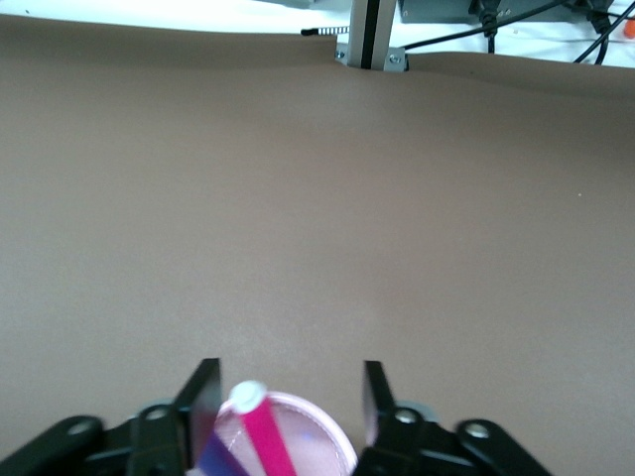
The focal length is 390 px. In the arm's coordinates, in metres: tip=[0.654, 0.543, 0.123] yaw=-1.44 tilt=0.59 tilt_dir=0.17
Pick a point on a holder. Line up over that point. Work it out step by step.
Holder: pixel (322, 431)
Spot straight below the gripper: (309, 402)
Error right in the image ≈ 0.011 m
Error up in the image ≈ -0.020 m
Image right, in the arm's axes = (cos(yaw), sin(yaw)) = (cos(-1.44), sin(-1.44)) = (0.130, -0.991)
Image up, in the arm's axes = (-sin(yaw), cos(yaw)) = (0.991, 0.130)
Move = error right × image right + error up × image up = 0.011 × (0.130, -0.991) + (-0.020) × (0.991, 0.130) = (-0.018, -0.014) m
New position = tip + move = (0.654, 0.543) + (-0.018, -0.014) = (0.636, 0.529) m
Length of the move = √((-0.018)² + (-0.014)²) = 0.023 m
Lined up before moving (within 0.02 m)? 0.023 ≥ 0.02, so no
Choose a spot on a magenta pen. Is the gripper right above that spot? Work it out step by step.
Magenta pen: pixel (267, 436)
Spot straight below the gripper: (309, 402)
Error right in the image ≈ -0.014 m
Error up in the image ≈ -0.021 m
Image right, in the arm's axes = (cos(yaw), sin(yaw)) = (cos(-1.44), sin(-1.44)) = (0.130, -0.991)
Image up, in the arm's axes = (-sin(yaw), cos(yaw)) = (0.991, 0.130)
Move = error right × image right + error up × image up = -0.014 × (0.130, -0.991) + (-0.021) × (0.991, 0.130) = (-0.023, 0.011) m
New position = tip + move = (0.654, 0.543) + (-0.023, 0.011) = (0.631, 0.554) m
Length of the move = √((-0.023)² + 0.011²) = 0.025 m
Lined up (within 0.02 m)? 0.025 ≥ 0.02, so no
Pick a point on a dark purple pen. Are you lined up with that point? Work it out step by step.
Dark purple pen: pixel (220, 458)
Spot straight below the gripper: (309, 402)
Error right in the image ≈ -0.039 m
Error up in the image ≈ -0.031 m
Image right, in the arm's axes = (cos(yaw), sin(yaw)) = (cos(-1.44), sin(-1.44)) = (0.130, -0.991)
Image up, in the arm's axes = (-sin(yaw), cos(yaw)) = (0.991, 0.130)
Move = error right × image right + error up × image up = -0.039 × (0.130, -0.991) + (-0.031) × (0.991, 0.130) = (-0.036, 0.035) m
New position = tip + move = (0.654, 0.543) + (-0.036, 0.035) = (0.618, 0.578) m
Length of the move = √((-0.036)² + 0.035²) = 0.050 m
Lined up (within 0.02 m)? 0.050 ≥ 0.02, so no
